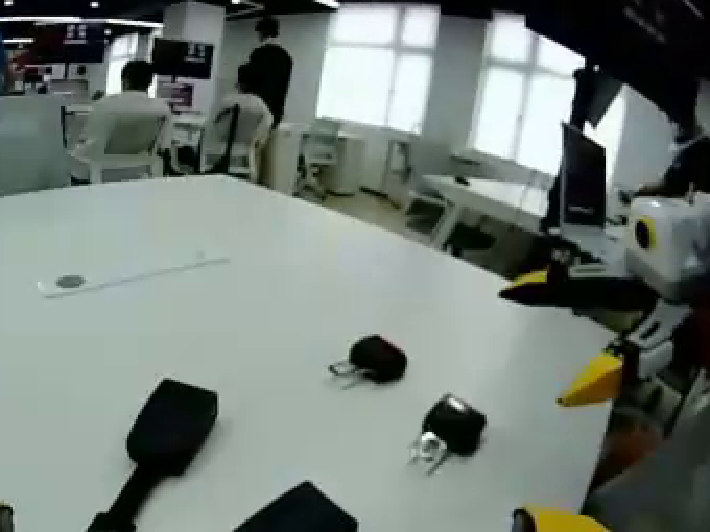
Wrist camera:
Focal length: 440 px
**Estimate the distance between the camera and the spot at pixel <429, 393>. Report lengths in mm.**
approx. 440 mm

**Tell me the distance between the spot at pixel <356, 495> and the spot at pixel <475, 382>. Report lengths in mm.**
approx. 231 mm

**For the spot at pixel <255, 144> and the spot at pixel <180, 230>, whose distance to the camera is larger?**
the spot at pixel <255, 144>

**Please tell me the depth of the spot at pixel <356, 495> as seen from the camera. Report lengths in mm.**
approx. 295 mm

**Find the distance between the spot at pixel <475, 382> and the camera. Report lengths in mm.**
approx. 480 mm

